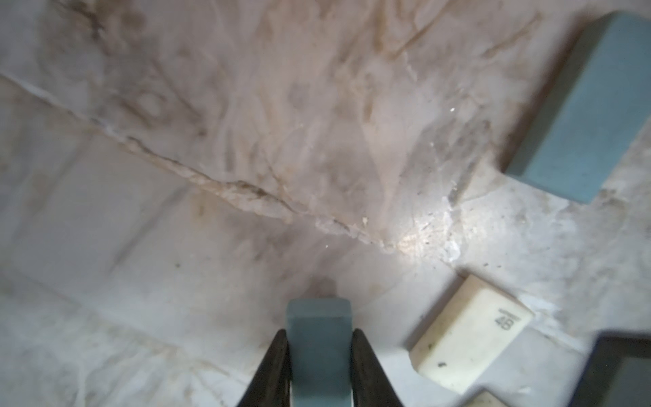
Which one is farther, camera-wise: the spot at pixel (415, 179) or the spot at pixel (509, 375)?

the spot at pixel (509, 375)

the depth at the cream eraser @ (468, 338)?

~8.7 cm

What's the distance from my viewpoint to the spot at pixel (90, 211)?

~9.3 cm

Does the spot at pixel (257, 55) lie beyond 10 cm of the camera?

no

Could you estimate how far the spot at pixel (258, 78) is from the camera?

~7.6 cm

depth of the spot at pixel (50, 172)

~9.0 cm

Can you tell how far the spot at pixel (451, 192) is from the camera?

~8.2 cm

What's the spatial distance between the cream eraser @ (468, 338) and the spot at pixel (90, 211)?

~15.7 cm

